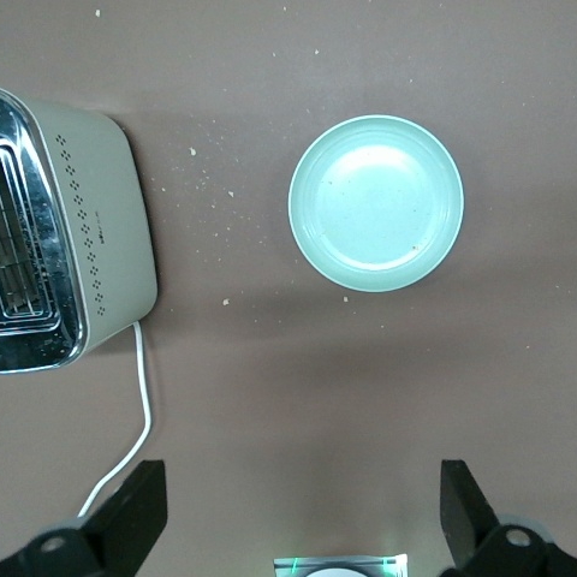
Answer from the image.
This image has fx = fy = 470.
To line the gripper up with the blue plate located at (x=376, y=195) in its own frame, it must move 14.3cm up.
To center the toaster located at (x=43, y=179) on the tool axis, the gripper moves 23.2cm left and 13.7cm up.
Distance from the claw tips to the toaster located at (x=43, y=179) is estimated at 35.5cm.
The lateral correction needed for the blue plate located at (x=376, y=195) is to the right.
